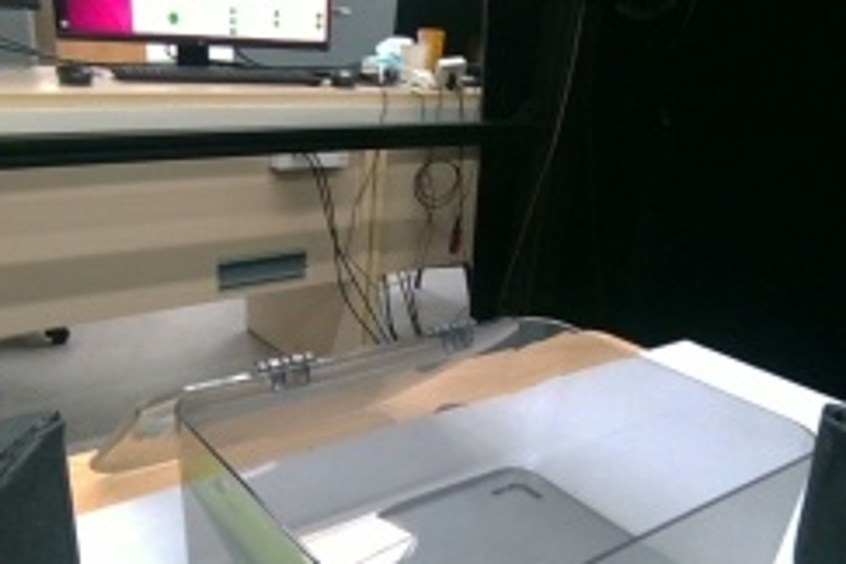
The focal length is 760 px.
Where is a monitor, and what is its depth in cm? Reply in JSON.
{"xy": [193, 12], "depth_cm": 165.2}
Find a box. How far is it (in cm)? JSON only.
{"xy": [492, 503], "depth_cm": 43.4}
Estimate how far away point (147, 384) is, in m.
1.945
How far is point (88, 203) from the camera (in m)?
1.369
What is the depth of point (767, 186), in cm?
134.6
